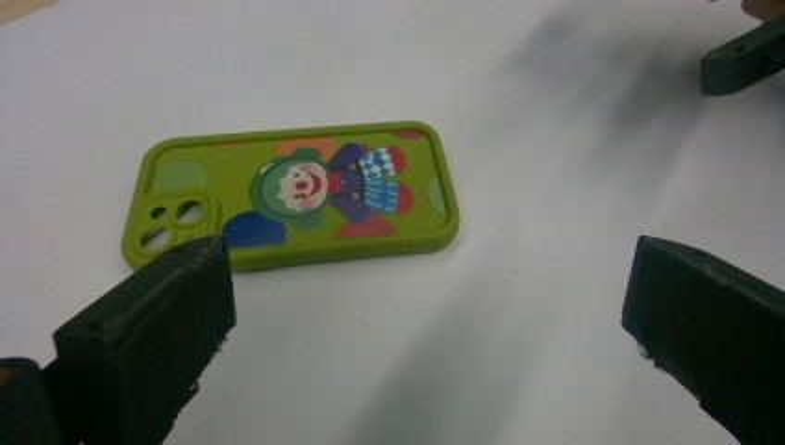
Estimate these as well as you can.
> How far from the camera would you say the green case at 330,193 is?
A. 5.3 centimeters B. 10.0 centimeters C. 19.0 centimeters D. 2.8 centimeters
C. 19.0 centimeters
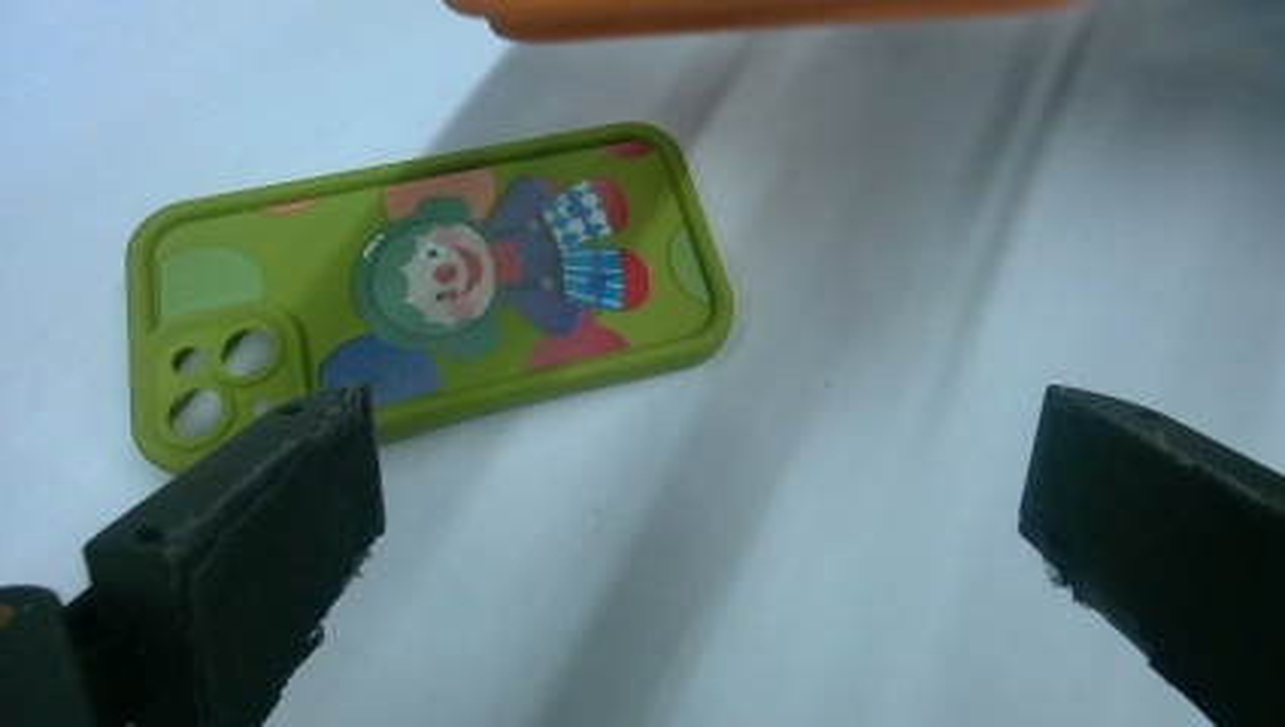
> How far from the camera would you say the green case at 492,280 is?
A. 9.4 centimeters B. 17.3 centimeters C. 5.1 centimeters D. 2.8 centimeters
B. 17.3 centimeters
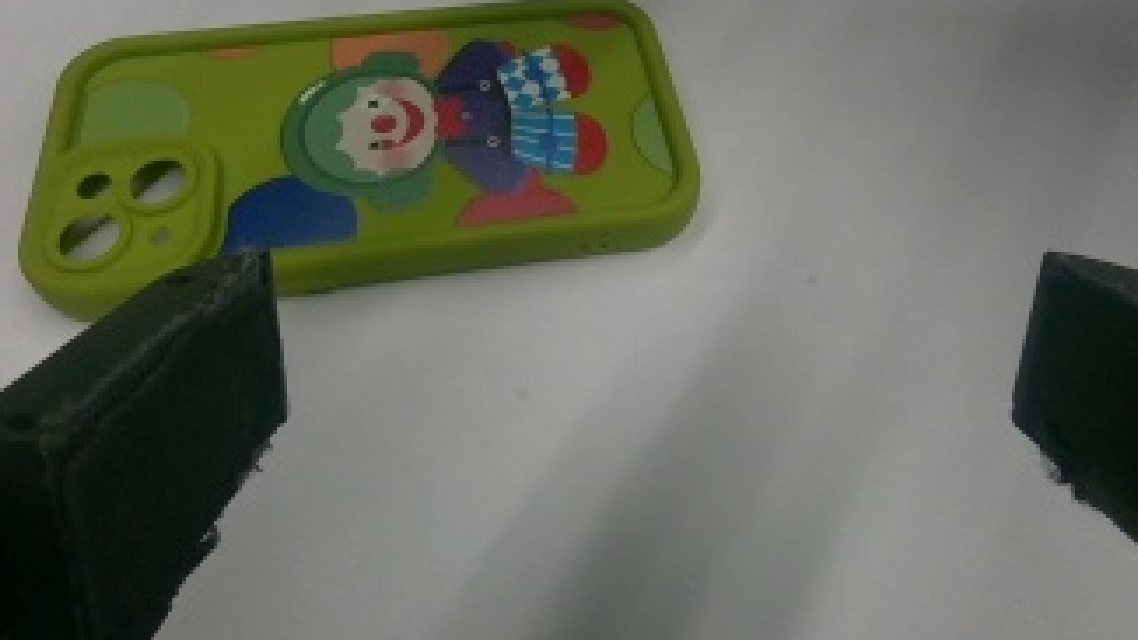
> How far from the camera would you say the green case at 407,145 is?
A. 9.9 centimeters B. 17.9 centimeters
B. 17.9 centimeters
